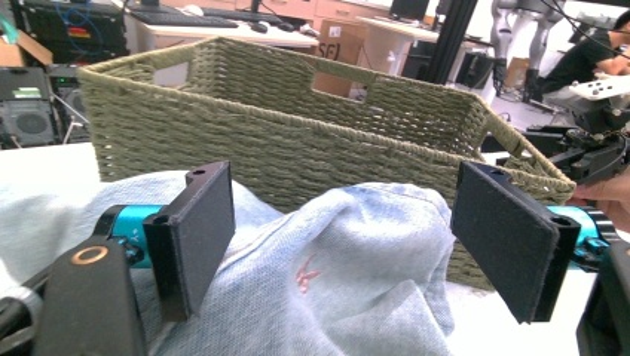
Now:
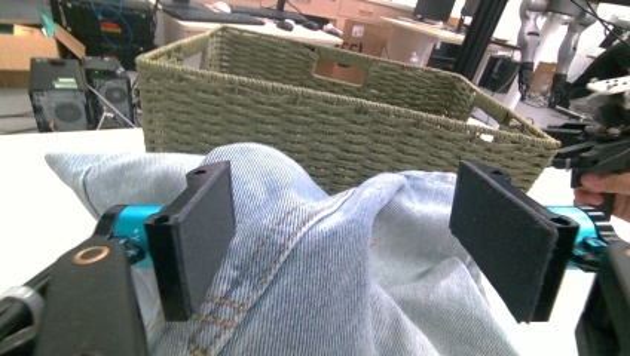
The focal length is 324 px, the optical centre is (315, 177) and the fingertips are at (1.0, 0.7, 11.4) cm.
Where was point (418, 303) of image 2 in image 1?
[367, 338]
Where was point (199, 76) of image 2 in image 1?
[147, 90]
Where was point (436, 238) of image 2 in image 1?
[389, 260]
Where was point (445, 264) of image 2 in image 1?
[399, 289]
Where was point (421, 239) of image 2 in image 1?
[372, 263]
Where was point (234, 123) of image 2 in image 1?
[181, 142]
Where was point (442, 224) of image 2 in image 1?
[393, 247]
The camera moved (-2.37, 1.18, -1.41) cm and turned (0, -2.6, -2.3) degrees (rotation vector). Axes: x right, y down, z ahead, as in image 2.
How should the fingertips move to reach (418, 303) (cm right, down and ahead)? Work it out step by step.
Match in image 1: (367, 338)
Lens distortion: small
With the camera's turn undone = (367, 338) rotated by (0, 2.6, 2.3) degrees = (376, 342)
Disparity in x = 376 - 418 = -42 px
Pixels from centre = 376 - 315 = 61 px
Depth = (focal length · move right - pixels from centre · move ahead) / disparity = (324 · (-2.37) - 61 · (-1.41)) / (-42) = (-767.88 - (-86.01)) / (-42) = -681.87 / (-42) = 16.2 cm
Right of the camera = (x - centre x) · depth / focal length = (418 - 315) · 16.2 / 324 = 5.1 cm
Down from the camera = (y - centre y) · depth / focal length = (303 - 177) · 16.2 / 324 = 6.3 cm
Offset = (right, down, depth) - fingertips = (5.1, 6.3, 16.2) - (1.0, 0.7, 11.4) = (4.1, 5.6, 4.8) cm
Between the fingers? no
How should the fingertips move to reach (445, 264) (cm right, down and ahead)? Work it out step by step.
Match in image 1: (399, 289)
Lens distortion: small
With the camera's turn undone = (399, 289) rotated by (0, 2.6, 2.3) degrees = (410, 294)
Disparity in x = 410 - 445 = -35 px
Pixels from centre = 410 - 315 = 95 px
Depth = (focal length · move right - pixels from centre · move ahead) / disparity = (324 · (-2.37) - 95 · (-1.41)) / (-35) = (-767.88 - (-133.95)) / (-35) = -633.93 / (-35) = 18.1 cm
Right of the camera = (x - centre x) · depth / focal length = (445 - 315) · 18.1 / 324 = 7.3 cm
Down from the camera = (y - centre y) · depth / focal length = (264 - 177) · 18.1 / 324 = 4.9 cm
Offset = (right, down, depth) - fingertips = (7.3, 4.9, 18.1) - (1.0, 0.7, 11.4) = (6.3, 4.2, 6.7) cm
Between the fingers? no
